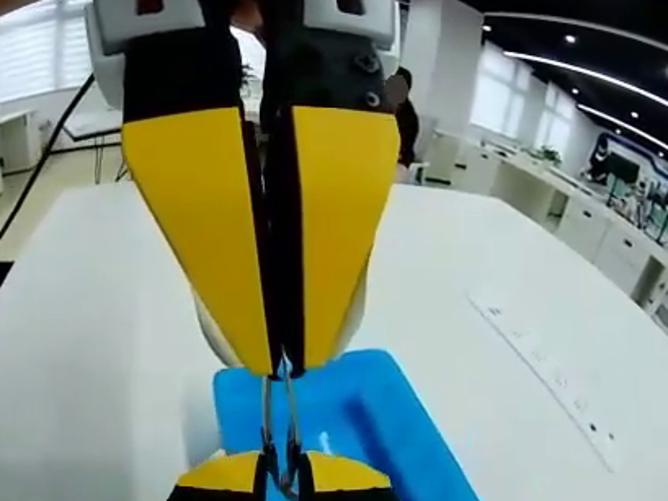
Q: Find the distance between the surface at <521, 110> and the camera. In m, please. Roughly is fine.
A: 4.7
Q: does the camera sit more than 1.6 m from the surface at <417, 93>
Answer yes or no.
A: yes
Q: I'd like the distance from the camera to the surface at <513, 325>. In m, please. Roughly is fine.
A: 0.4
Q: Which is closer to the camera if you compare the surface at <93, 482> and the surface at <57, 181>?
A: surface at <93, 482>
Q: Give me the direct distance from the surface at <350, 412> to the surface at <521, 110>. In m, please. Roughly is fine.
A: 6.0
